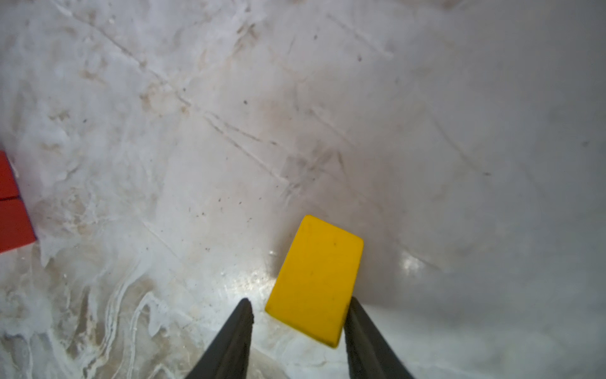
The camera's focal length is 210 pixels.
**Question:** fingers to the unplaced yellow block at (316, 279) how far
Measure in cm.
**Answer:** 2.0

